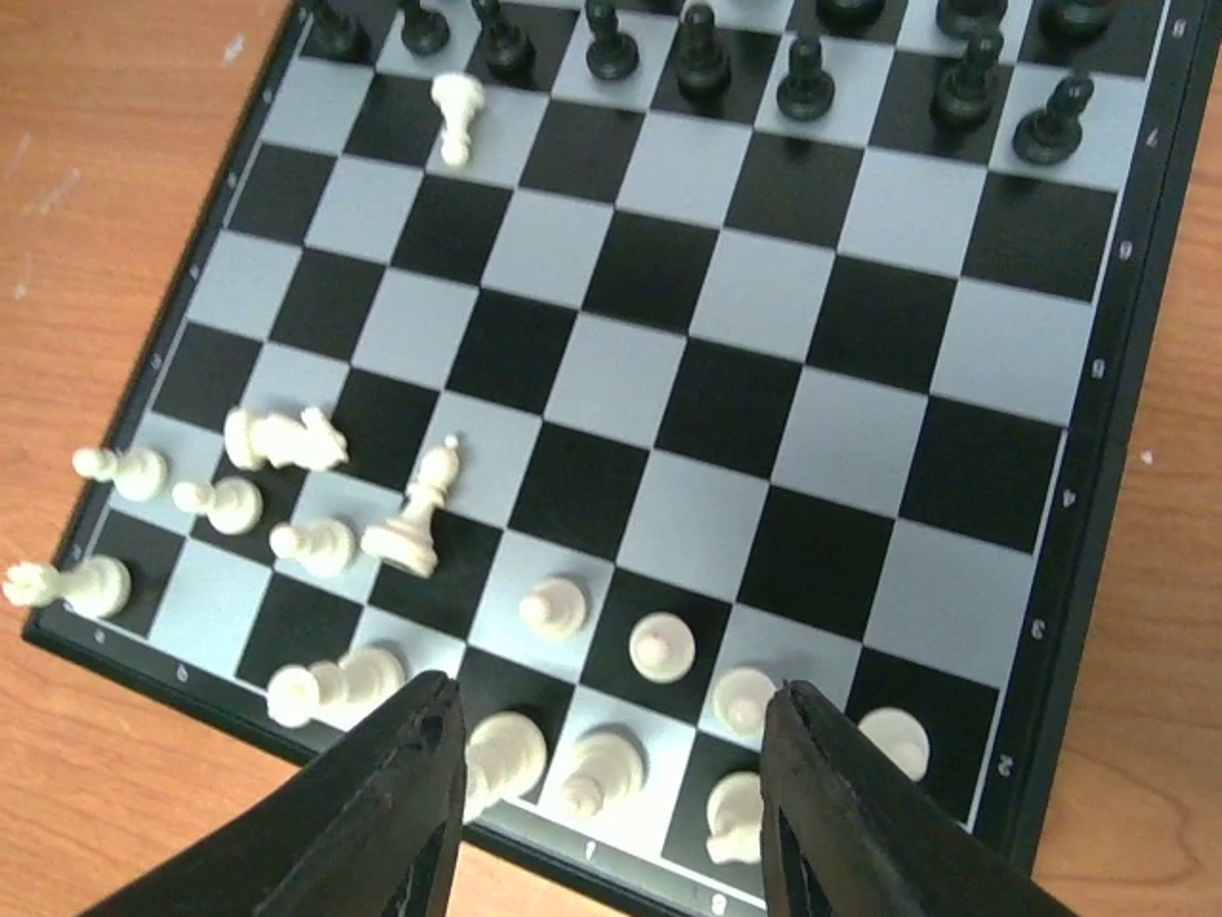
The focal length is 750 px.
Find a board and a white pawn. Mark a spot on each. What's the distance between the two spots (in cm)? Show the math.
Board: at (787, 383), depth ≈ 19.4 cm
White pawn: at (138, 472), depth ≈ 22.0 cm
Gap across the image ≈ 18.8 cm
Depth gap = 22.0 − 19.4 = 2.6 cm
Straight-line distance = √(gap across the image² + depth gap²) = √(18.8² + 2.6²) = 19.0 cm
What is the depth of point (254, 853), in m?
0.053
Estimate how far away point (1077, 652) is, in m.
0.169
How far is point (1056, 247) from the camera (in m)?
0.187
